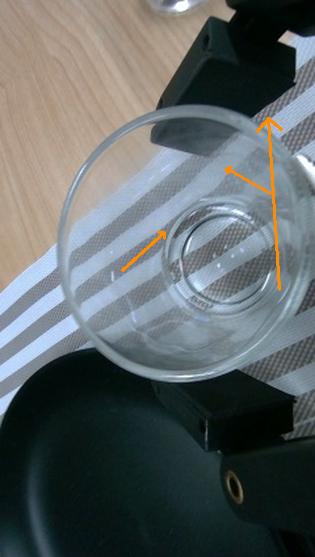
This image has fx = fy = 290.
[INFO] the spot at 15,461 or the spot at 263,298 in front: The spot at 263,298.
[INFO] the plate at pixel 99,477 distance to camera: 18 centimeters.
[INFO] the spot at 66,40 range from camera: 20 centimeters.
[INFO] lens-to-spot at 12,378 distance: 22 centimeters.
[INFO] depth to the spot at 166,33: 17 centimeters.
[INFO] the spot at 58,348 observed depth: 20 centimeters.
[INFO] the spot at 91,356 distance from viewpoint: 16 centimeters.
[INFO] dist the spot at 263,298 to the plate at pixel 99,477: 15 centimeters.
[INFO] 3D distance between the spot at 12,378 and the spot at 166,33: 26 centimeters.
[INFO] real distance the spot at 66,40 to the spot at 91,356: 22 centimeters.
